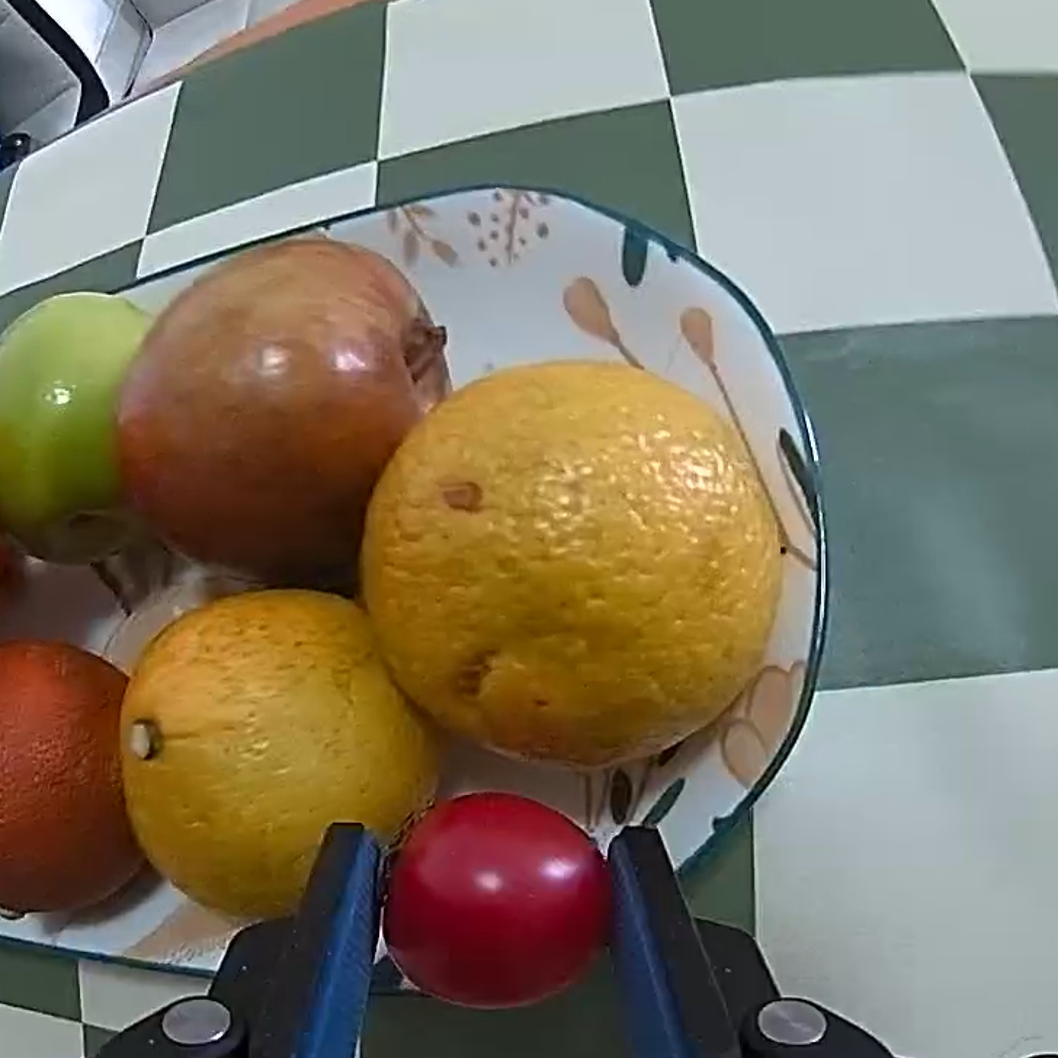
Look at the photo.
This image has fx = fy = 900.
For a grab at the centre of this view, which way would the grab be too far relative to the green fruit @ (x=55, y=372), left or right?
Right.
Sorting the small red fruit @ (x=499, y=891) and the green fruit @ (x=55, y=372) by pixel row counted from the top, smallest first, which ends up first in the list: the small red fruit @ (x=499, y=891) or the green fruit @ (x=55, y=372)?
The green fruit.
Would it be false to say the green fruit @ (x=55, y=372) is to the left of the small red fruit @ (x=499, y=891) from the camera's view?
No.
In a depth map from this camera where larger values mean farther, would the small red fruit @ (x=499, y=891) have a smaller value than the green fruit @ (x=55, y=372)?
Yes.
